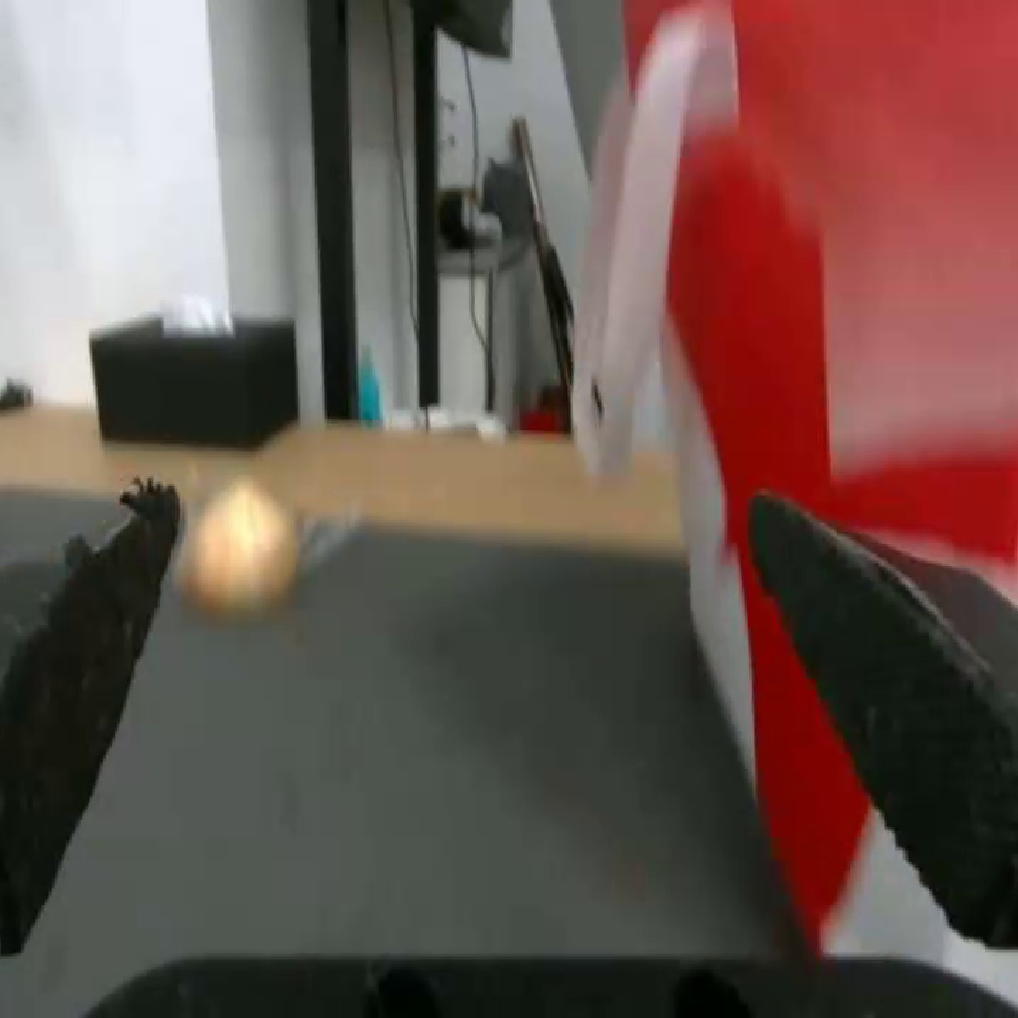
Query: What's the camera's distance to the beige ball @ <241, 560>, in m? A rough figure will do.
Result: It's about 0.45 meters away.
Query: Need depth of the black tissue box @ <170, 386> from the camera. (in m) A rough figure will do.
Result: 0.75 meters, roughly.
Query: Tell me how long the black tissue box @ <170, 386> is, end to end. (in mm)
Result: It's about 225 millimeters long.
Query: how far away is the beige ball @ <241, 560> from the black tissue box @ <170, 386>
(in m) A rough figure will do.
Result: Best guess: 0.36 meters.
